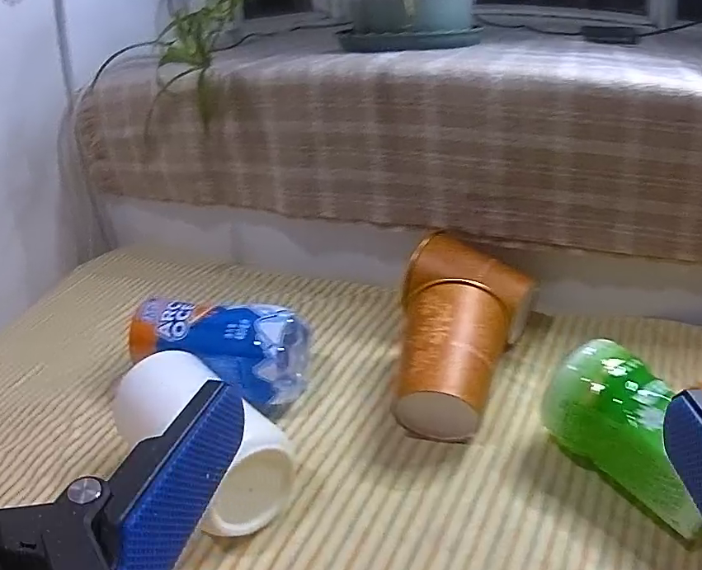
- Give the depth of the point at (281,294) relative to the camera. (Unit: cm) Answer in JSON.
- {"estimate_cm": 46.5}
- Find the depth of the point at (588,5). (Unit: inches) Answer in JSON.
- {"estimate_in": 34.6}
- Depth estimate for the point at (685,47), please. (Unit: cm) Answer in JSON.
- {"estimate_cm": 42.5}
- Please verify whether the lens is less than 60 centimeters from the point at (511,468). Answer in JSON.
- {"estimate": true}
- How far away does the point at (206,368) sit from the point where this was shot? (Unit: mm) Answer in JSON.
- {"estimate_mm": 299}
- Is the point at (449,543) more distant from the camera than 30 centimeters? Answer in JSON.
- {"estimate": false}
